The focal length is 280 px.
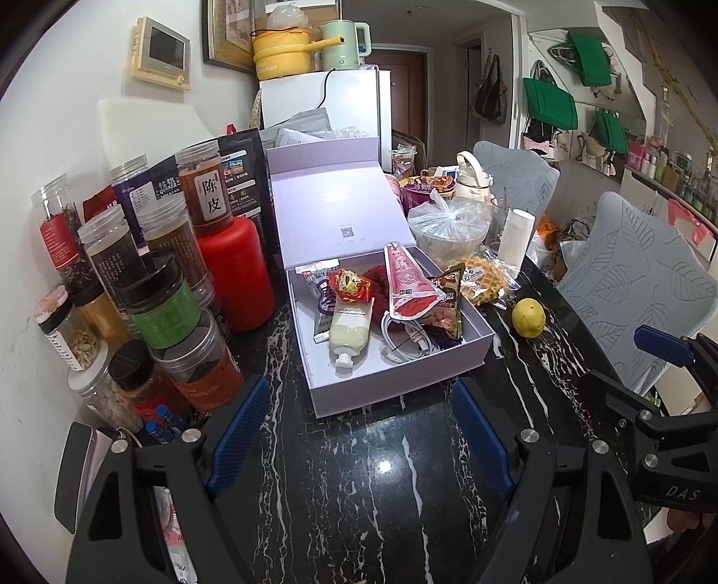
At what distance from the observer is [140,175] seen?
0.770ft

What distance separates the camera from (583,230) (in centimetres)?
143.4

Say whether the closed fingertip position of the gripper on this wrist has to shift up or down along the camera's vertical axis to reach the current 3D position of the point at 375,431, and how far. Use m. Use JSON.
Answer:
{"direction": "down", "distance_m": 0.102}

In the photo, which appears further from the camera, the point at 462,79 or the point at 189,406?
the point at 462,79

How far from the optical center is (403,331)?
37.6 centimetres

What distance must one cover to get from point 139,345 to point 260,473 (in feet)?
0.623

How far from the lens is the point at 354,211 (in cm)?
46.3

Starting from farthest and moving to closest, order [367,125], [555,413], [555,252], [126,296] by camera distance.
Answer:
[555,252] → [367,125] → [555,413] → [126,296]

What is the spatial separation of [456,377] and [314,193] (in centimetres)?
38.6

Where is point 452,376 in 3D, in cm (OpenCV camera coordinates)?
(11.8, 9.0, 32.0)

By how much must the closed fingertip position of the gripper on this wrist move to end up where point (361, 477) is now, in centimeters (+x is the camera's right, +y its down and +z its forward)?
(0.5, 13.7, 10.4)

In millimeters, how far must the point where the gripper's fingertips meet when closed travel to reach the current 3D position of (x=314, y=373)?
214

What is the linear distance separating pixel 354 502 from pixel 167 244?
31.6cm

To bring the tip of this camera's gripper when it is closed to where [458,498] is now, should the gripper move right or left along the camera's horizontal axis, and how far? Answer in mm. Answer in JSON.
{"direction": "right", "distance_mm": 99}

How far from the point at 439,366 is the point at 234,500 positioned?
26.8cm

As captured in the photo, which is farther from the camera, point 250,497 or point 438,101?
point 438,101

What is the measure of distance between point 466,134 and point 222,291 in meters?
3.228

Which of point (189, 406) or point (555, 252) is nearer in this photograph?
point (189, 406)

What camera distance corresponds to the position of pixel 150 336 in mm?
207

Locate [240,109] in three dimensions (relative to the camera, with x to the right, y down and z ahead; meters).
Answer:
(-0.439, -0.731, 0.779)

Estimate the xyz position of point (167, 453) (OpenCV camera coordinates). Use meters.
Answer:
(-0.058, 0.046, 0.060)

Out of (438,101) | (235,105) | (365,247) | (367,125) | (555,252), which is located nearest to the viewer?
(365,247)

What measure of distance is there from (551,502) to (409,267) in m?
0.352

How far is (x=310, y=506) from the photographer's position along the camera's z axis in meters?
0.211

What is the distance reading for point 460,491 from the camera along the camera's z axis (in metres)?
0.213

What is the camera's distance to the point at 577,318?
1.256 ft

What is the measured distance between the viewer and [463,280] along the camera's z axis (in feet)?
1.337
